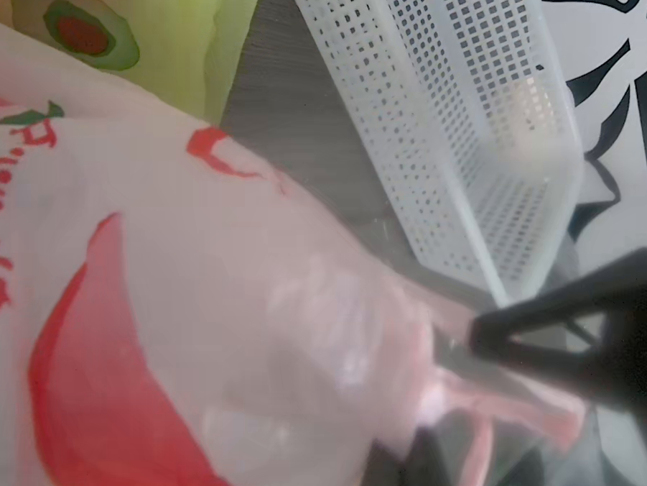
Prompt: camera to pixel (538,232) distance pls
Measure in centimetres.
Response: 45.8 centimetres

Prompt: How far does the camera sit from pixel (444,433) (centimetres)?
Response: 20.4 centimetres

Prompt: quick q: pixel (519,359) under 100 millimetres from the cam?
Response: no

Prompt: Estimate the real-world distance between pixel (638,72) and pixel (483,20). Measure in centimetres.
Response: 31.9 centimetres

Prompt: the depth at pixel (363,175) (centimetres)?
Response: 41.8 centimetres

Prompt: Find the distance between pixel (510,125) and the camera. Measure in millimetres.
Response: 534 millimetres

